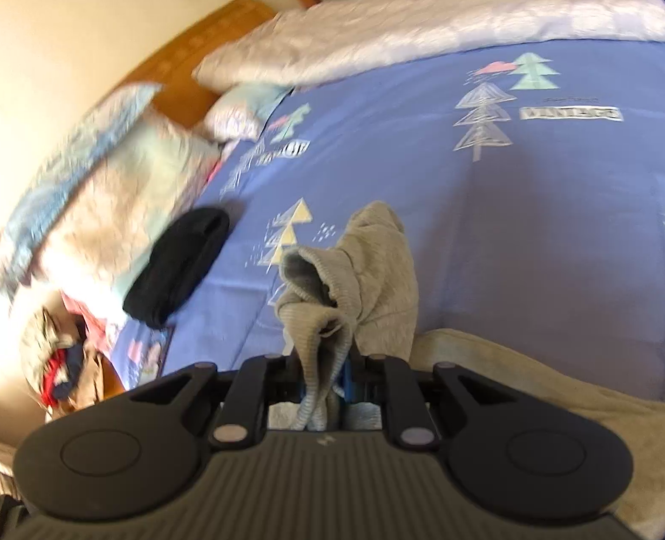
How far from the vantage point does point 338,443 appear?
5.5 cm

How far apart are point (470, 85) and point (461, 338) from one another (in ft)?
1.508

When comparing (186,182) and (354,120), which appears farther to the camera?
(186,182)

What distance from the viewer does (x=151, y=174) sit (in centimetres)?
71.3

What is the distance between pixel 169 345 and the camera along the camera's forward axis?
0.504m

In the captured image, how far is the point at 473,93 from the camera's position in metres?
0.443

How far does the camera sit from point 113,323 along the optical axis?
624 millimetres

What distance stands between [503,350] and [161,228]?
761 mm

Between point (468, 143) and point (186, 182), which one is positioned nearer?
point (468, 143)

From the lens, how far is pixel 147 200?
2.295 ft

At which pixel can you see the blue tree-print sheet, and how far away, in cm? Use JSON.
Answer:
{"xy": [500, 208], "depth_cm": 31.4}

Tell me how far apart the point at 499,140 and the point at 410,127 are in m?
0.163

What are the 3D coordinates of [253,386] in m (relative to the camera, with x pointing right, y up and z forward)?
(-0.020, -0.030, 0.077)

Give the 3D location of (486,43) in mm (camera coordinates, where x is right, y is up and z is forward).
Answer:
(327, 475, 483)

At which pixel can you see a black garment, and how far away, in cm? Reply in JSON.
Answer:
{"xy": [178, 267], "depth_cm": 55.1}

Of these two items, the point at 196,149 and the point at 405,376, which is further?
the point at 196,149

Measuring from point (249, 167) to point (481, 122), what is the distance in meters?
0.521

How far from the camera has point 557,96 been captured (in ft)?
1.114

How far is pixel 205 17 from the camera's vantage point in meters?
1.055
